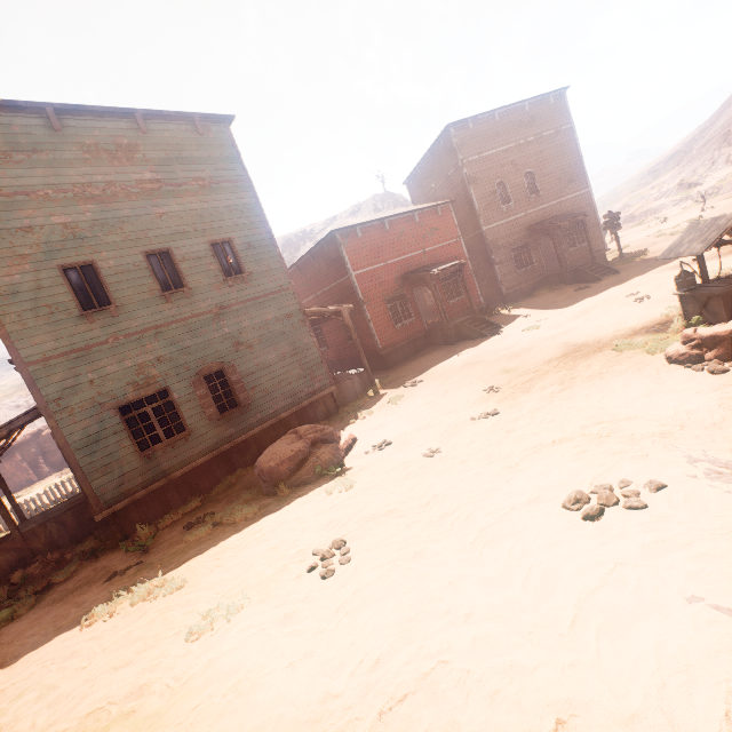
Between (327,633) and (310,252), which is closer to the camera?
(327,633)

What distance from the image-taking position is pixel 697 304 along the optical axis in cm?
895

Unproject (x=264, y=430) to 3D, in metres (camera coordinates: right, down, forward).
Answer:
(-3.42, 2.18, 12.36)

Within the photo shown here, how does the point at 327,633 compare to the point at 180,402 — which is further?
the point at 180,402

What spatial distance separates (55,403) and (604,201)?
88.8 metres

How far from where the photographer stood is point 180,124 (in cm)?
1173

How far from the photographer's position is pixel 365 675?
249cm

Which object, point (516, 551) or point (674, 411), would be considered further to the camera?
point (674, 411)

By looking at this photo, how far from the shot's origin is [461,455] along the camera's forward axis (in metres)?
6.47

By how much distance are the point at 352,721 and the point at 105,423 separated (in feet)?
32.7

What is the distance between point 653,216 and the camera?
48.6 m

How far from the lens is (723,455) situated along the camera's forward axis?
4480mm

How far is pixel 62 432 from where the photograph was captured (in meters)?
8.93

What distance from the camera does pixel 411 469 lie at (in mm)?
6766

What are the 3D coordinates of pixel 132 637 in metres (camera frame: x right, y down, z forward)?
(-2.76, 3.20, 4.32)

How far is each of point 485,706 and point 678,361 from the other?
8.20 meters

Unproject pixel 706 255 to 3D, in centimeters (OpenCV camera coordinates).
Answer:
(1482, -481, 1595)

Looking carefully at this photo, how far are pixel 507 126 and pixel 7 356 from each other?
9902 centimetres

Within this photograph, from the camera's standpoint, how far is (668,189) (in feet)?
166

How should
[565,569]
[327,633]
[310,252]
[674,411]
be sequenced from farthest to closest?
1. [310,252]
2. [674,411]
3. [327,633]
4. [565,569]

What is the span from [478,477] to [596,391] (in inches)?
167

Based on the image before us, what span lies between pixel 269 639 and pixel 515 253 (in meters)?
23.7

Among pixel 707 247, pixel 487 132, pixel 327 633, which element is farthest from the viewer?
pixel 487 132
